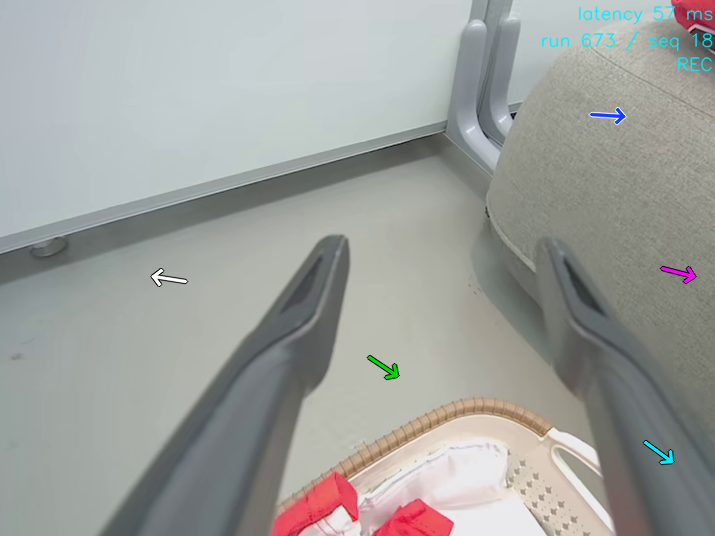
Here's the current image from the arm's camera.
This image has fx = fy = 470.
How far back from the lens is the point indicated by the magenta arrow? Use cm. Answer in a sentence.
The camera is 32.5 cm from the point indicated by the magenta arrow.
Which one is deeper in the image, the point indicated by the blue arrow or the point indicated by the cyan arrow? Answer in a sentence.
The point indicated by the blue arrow is the more distant one.
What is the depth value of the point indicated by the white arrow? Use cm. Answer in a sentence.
I'd estimate 62.6 cm.
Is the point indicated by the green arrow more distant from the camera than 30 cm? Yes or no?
yes
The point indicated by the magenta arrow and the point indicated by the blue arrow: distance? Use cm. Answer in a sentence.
It comes to 14.3 cm.
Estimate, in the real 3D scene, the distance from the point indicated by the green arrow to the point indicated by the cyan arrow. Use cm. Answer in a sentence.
I get 49.4 cm.
